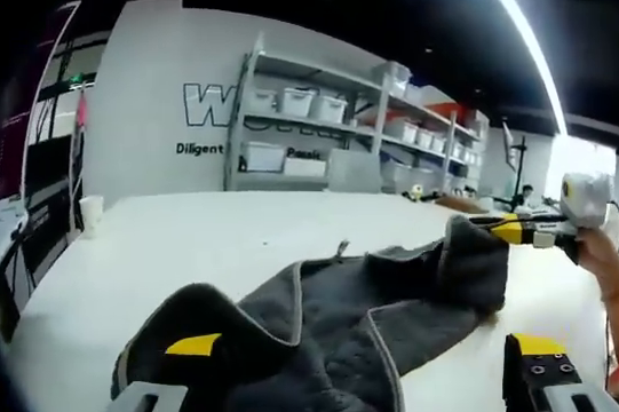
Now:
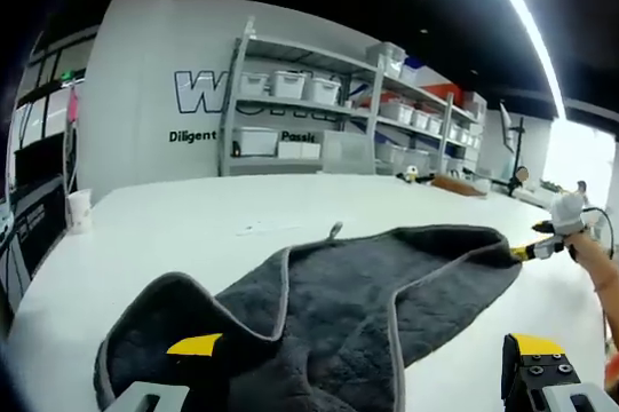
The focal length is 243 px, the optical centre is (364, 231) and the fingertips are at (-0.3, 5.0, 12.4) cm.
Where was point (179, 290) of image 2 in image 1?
[204, 298]
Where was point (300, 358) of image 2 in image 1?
[318, 363]
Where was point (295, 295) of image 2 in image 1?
[305, 307]
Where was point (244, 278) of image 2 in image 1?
[259, 289]
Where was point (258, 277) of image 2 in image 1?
[272, 288]
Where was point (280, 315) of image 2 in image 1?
[297, 323]
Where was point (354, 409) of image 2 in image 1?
[364, 407]
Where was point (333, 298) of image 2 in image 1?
[343, 309]
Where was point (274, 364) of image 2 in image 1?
[292, 367]
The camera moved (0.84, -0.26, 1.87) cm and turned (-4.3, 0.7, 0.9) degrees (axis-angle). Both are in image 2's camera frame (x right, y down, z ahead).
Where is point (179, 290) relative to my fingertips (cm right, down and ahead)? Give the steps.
In image 1: (204, 298)
Lens distortion: too large to triangulate
Depth ≈ 12.7 cm
Right of the camera ≈ -12.7 cm
Down from the camera ≈ 4.0 cm
From the fingertips = (right, down, depth) - fingertips = (-12.7, 4.0, 12.7) - (-0.3, 5.0, 12.4) = (-12.4, -1.0, 0.3) cm
If I closed now, would that point be between the fingertips? no
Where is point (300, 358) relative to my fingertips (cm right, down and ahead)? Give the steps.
In image 1: (318, 363)
Lens distortion: significant, but it mostly cancels in the depth
Corrected for the turn = (318, 363) rotated by (4.3, -0.7, -0.9) degrees = (319, 341)
Parallax in x = 319 - 300 = 19 px
Pixels from centre = 319 - 364 = -45 px
Depth = (focal length · move right - pixels from centre · move ahead) / parallax = (243 · 0.84 - (-45) · 1.87) / 19 = (204.12 - (-84.15)) / 19 = 288.27 / 19 = 15.2 cm
Right of the camera ≈ -4.6 cm
Down from the camera ≈ 9.1 cm
From the fingertips = (right, down, depth) - fingertips = (-4.6, 9.1, 15.2) - (-0.3, 5.0, 12.4) = (-4.3, 4.1, 2.8) cm
If I closed now, would that point be between the fingertips? no
